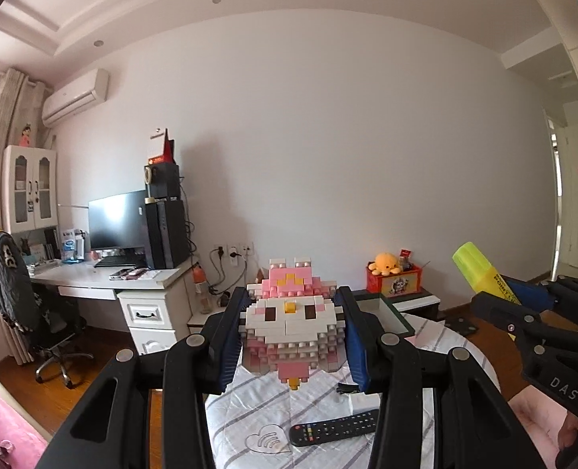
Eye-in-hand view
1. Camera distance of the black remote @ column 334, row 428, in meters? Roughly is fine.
Roughly 0.28 meters from the viewpoint.
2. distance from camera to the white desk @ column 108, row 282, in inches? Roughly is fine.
Close to 40 inches.
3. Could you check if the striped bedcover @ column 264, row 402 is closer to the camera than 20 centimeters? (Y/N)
N
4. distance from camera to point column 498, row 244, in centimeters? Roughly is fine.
It's about 162 centimeters away.
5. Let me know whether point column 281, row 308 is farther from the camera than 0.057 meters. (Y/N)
Y
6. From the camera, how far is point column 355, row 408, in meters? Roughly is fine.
Looks like 0.31 meters.
